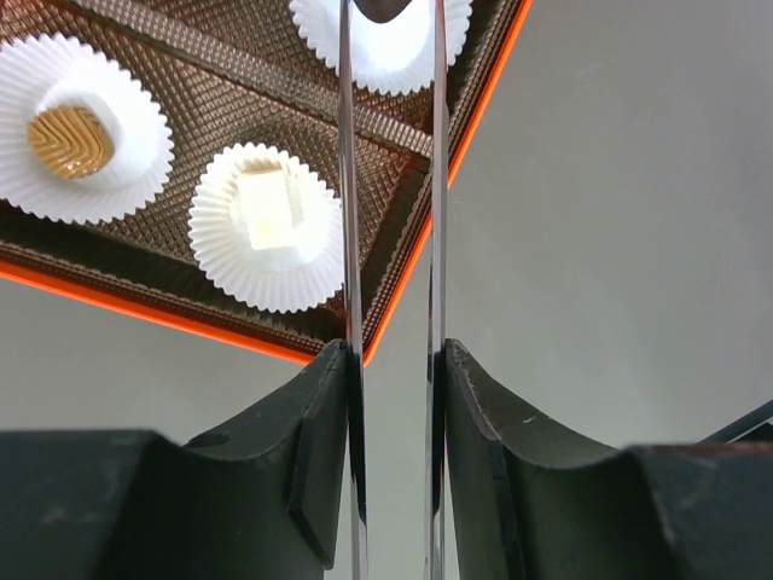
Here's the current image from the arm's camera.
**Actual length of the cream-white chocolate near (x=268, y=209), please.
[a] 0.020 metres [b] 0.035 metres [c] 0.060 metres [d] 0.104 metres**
[b] 0.035 metres

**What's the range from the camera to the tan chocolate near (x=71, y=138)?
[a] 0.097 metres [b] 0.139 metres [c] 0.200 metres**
[c] 0.200 metres

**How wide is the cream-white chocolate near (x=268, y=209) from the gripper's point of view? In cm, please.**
2.2 centimetres

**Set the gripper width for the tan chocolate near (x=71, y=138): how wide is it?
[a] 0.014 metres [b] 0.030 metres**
[b] 0.030 metres

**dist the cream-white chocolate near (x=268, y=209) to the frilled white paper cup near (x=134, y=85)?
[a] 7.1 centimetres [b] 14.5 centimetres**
[a] 7.1 centimetres

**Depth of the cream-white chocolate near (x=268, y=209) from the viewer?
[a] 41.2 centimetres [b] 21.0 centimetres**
[b] 21.0 centimetres

